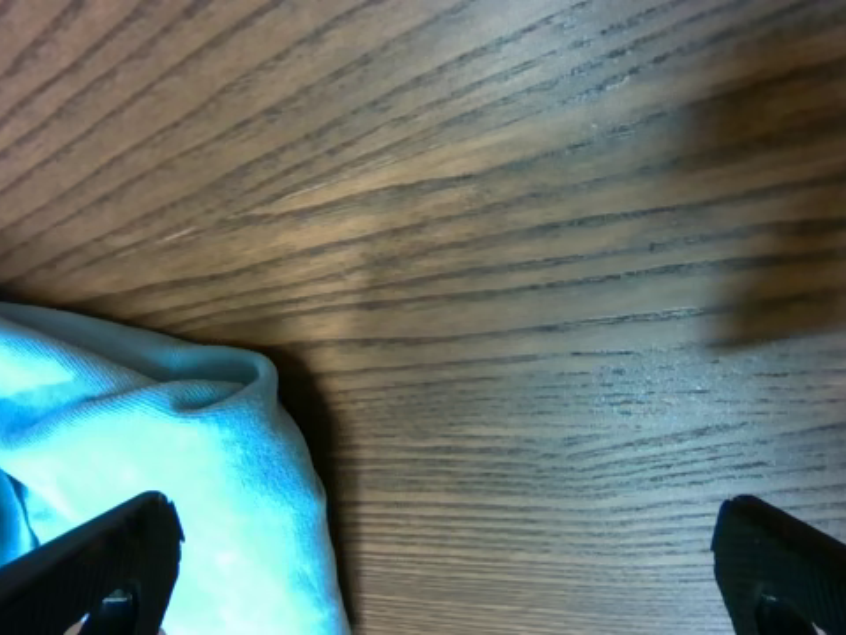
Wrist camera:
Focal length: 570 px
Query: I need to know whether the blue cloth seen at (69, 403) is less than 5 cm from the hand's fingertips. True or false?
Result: False.
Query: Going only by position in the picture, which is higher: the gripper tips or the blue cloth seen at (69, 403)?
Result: The blue cloth seen at (69, 403).
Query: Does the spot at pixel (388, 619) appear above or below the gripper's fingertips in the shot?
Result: Below.
